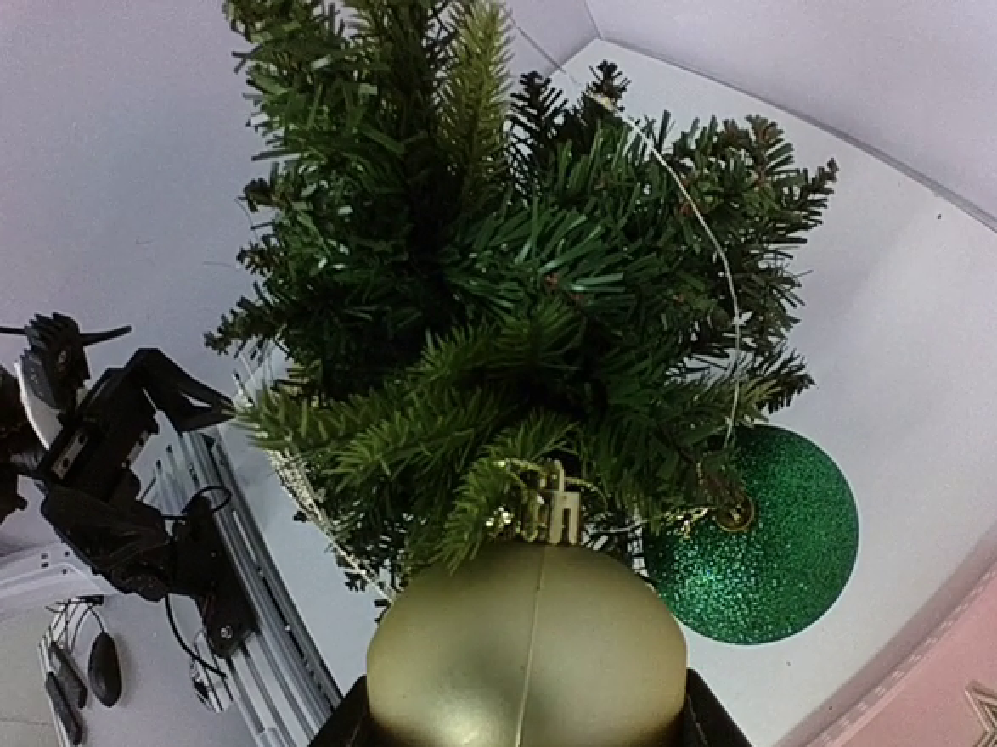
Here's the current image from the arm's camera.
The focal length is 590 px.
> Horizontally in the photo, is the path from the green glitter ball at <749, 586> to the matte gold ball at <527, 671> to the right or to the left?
left
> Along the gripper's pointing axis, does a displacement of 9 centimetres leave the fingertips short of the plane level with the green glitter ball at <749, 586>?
no
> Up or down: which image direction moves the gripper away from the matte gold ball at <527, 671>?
down
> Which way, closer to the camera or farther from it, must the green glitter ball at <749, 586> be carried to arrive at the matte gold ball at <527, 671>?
closer
